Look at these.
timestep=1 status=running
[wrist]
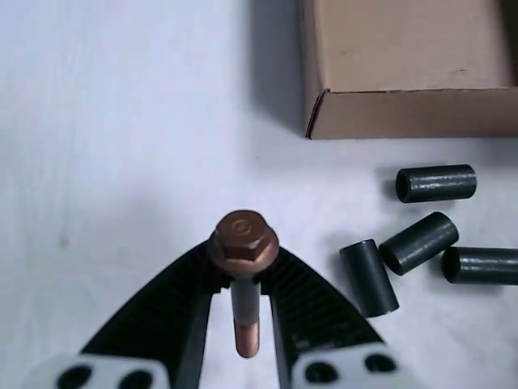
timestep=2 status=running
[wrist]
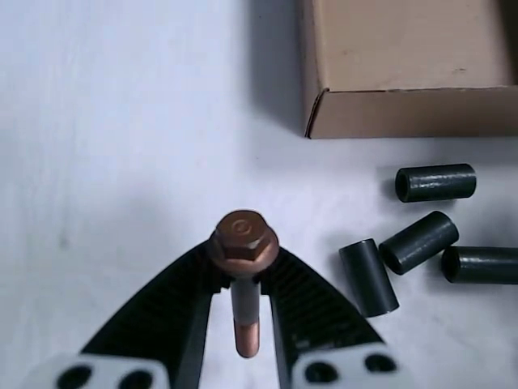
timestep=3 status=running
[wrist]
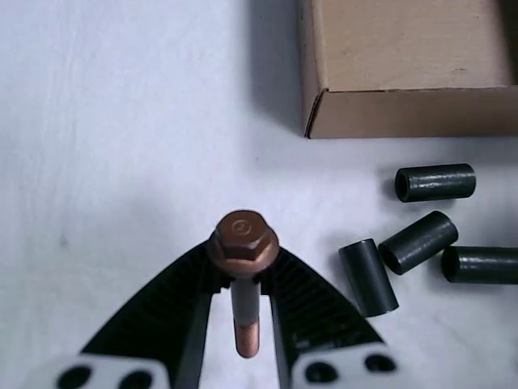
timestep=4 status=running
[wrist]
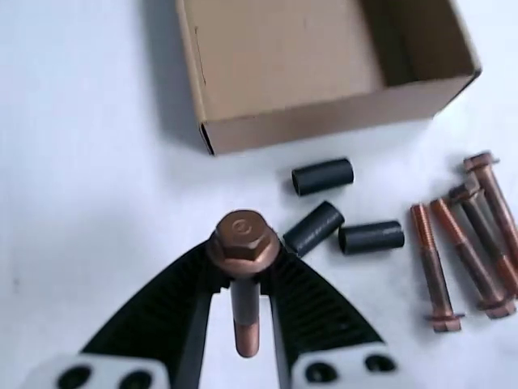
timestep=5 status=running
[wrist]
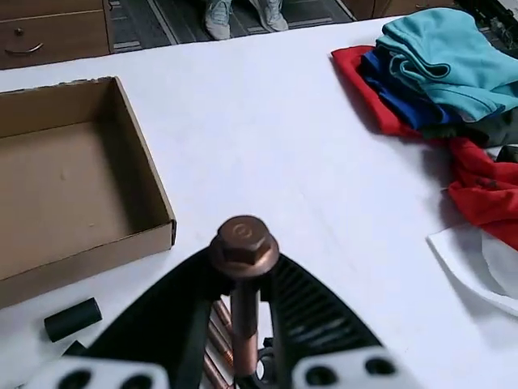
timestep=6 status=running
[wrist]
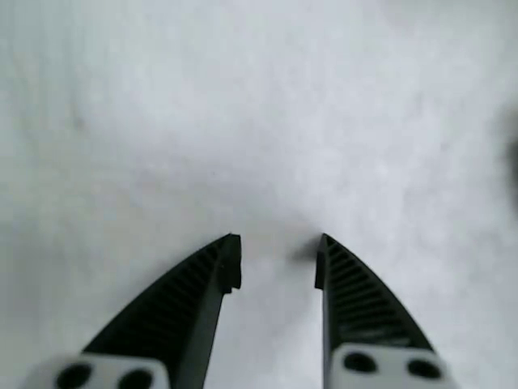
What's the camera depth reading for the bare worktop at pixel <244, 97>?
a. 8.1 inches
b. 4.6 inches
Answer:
b
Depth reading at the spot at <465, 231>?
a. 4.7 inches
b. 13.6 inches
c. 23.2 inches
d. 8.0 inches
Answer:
a
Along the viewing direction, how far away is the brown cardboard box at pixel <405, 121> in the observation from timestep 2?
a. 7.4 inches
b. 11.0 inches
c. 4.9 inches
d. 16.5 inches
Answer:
a
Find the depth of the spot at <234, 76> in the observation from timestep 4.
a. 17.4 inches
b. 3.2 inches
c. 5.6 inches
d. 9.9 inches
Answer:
d
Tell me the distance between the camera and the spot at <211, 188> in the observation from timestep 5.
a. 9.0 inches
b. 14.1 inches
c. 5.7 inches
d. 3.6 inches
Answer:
b
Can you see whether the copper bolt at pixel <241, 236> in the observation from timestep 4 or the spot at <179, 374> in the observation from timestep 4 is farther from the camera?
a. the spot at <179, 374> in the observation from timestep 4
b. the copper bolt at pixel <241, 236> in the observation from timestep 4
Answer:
b
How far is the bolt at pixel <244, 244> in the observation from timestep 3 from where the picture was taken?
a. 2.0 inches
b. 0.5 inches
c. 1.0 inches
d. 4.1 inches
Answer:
d
